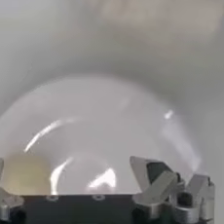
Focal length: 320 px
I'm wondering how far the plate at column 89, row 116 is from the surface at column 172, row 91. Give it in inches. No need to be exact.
5

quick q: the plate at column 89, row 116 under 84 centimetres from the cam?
Yes

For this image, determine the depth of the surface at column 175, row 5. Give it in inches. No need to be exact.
10

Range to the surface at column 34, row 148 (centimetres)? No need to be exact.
42

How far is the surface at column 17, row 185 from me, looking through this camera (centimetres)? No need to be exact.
42

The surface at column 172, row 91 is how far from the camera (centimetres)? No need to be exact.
47

